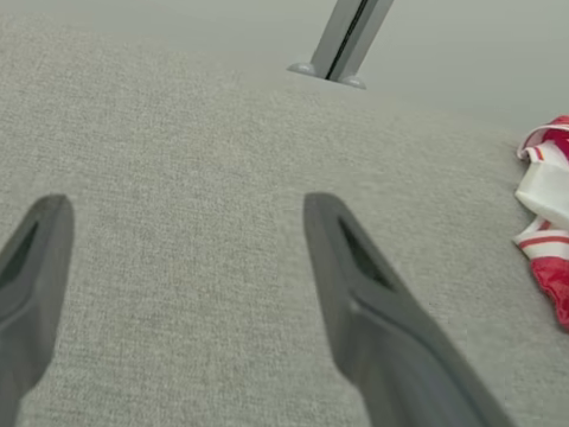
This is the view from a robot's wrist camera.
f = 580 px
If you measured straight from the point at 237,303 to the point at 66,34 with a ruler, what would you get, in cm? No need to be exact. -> 24 centimetres
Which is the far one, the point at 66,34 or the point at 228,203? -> the point at 66,34
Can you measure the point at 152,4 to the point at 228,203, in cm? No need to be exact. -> 52 centimetres
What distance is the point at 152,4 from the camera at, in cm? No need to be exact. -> 70 centimetres
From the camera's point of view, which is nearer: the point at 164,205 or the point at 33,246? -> the point at 33,246
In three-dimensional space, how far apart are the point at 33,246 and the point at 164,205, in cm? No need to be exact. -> 16 centimetres
